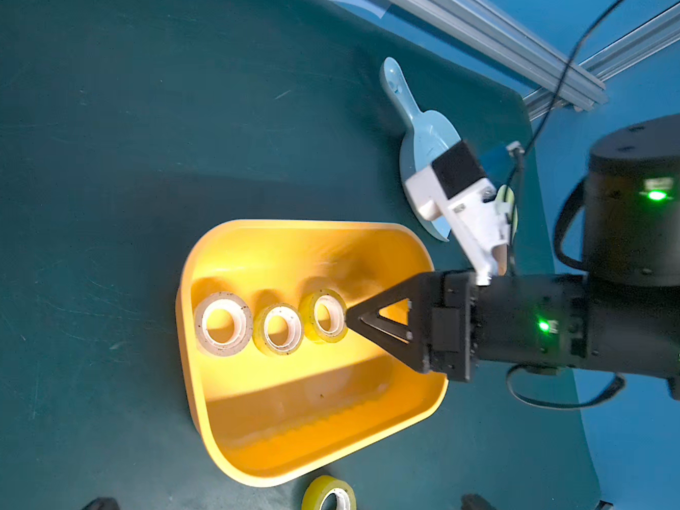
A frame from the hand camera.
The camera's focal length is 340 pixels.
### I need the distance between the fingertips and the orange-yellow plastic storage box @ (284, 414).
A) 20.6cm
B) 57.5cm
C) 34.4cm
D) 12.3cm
A

